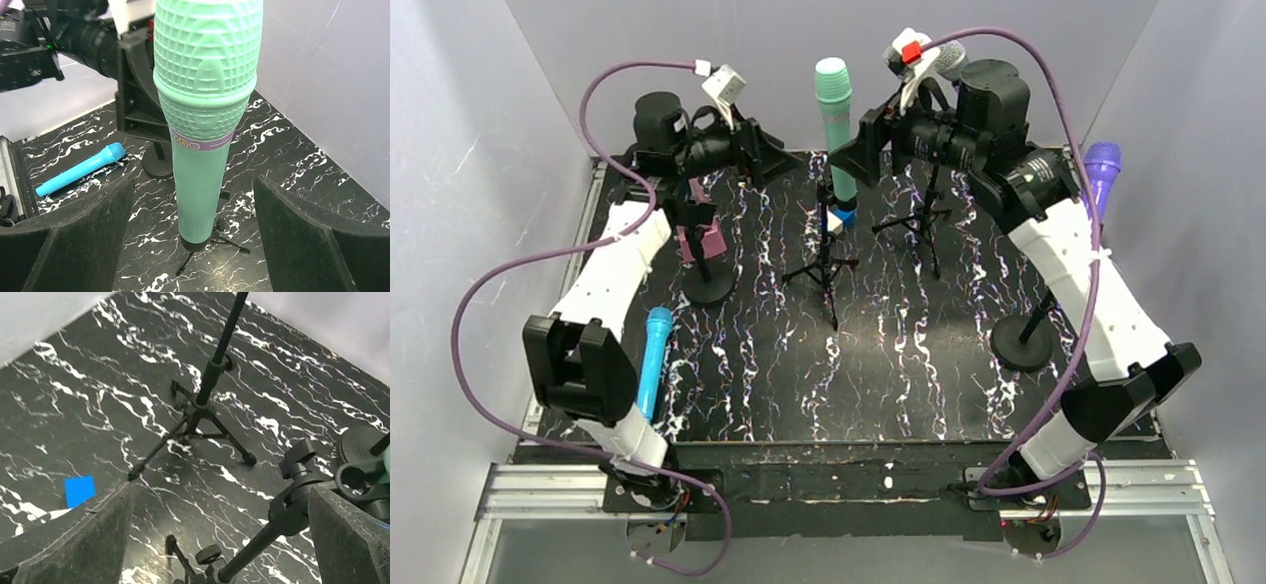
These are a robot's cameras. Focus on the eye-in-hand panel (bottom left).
Question: Sideways, where's the slim black tripod stand located at <242, 553> compared to the fingertips?
Answer: 1.4 cm to the right, more or less.

Question: tcp to the slim black tripod stand located at <242, 553> along the approach axis, how far
Answer: Approx. 3.6 cm.

